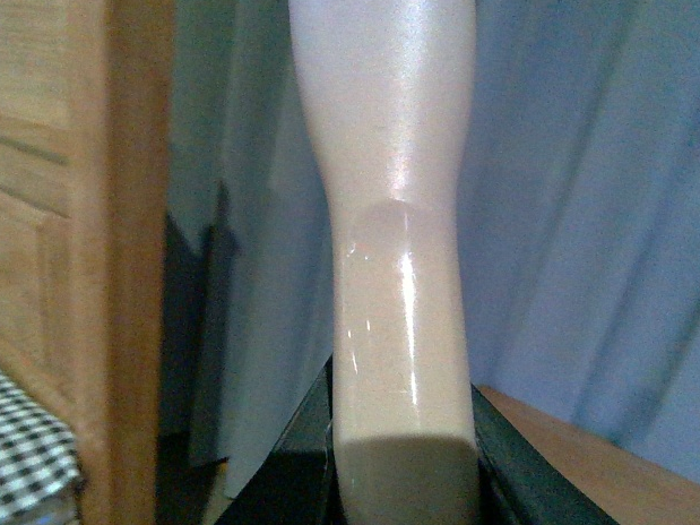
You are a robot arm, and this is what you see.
Question: Work out how far the hand brush near <388, 160> is from the camera's viewpoint. A rough figure will do. Spell it out.
Answer: eight centimetres

Question: please estimate depth for the surface at <102, 422>
A rough figure will do. Spell it out.
Answer: forty-four centimetres

Question: What's the depth to the surface at <283, 442>? A rough figure will do. Spell it out.
Answer: seven centimetres

Question: Quick one: depth of the surface at <354, 360>? A rough figure will do. Spell it out.
Answer: seven centimetres

Question: How far back from the lens is the surface at <459, 112>? A rough figure will do. Spell it out.
Answer: nine centimetres

Question: what's the real distance the hand brush near <388, 160> to the surface at <354, 360>
A rough figure will do. Spell it out.
Answer: four centimetres

